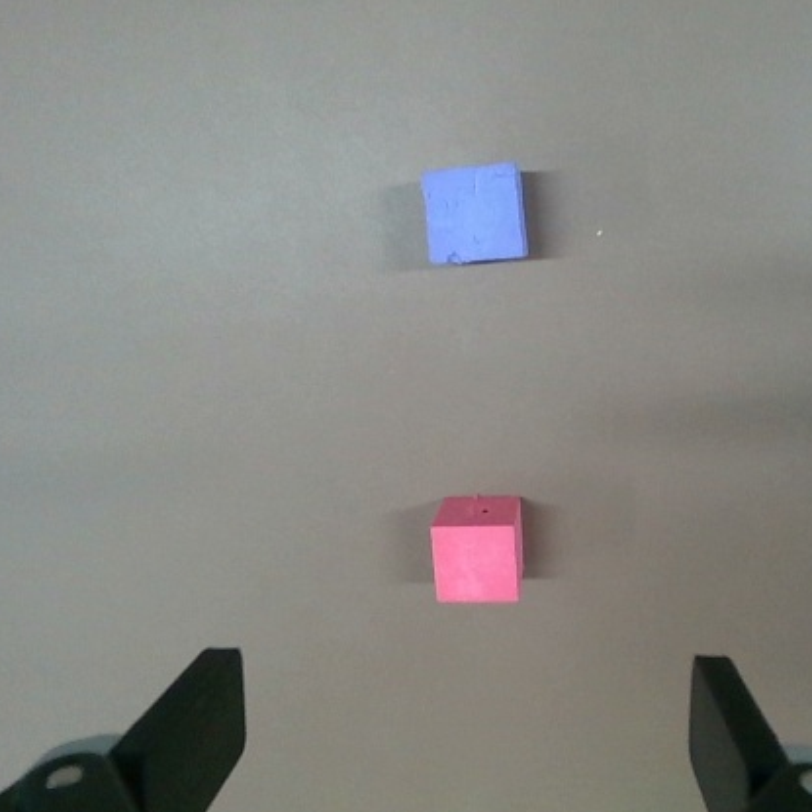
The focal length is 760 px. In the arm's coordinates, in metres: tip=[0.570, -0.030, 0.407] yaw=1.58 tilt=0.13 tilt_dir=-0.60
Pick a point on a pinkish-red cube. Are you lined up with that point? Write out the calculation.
Pinkish-red cube: at (474, 552)
Where the gripper would land: (542, 389)
Error right in the picture: about -0.047 m
Error up in the picture: about -0.109 m
Picture right, in the arm's axes = (cos(yaw), sin(yaw)) = (cos(1.58), sin(1.58)) = (-0.009, 1.000)
Picture up, in the arm's axes = (-sin(yaw), cos(yaw)) = (-1.000, -0.009)
Move = error right * picture right + error up * picture up = -0.047 * (-0.009, 1.000) + (-0.109) * (-1.000, -0.009) = (0.109, -0.046) m
Goal = tip + move = (0.570, -0.030) + (0.109, -0.046) = (0.679, -0.076) m
Distance to move = sqrt(0.109^2 + (-0.046)^2) = 0.118 m
Lined up (within 0.02 m)? 0.118 >= 0.02, so no
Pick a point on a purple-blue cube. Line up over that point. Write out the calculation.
Purple-blue cube: at (474, 218)
Where the gripper would land: (542, 389)
Error right in the picture: about -0.040 m
Error up in the picture: about 0.122 m
Picture right, in the arm's axes = (cos(yaw), sin(yaw)) = (cos(1.58), sin(1.58)) = (-0.009, 1.000)
Picture up, in the arm's axes = (-sin(yaw), cos(yaw)) = (-1.000, -0.009)
Move = error right * picture right + error up * picture up = -0.040 * (-0.009, 1.000) + 0.122 * (-1.000, -0.009) = (-0.122, -0.041) m
Goal = tip + move = (0.570, -0.030) + (-0.122, -0.041) = (0.448, -0.071) m
Distance to move = sqrt((-0.122)^2 + (-0.041)^2) = 0.129 m
Lined up before the move (within 0.02 m)? 0.129 >= 0.02, so no
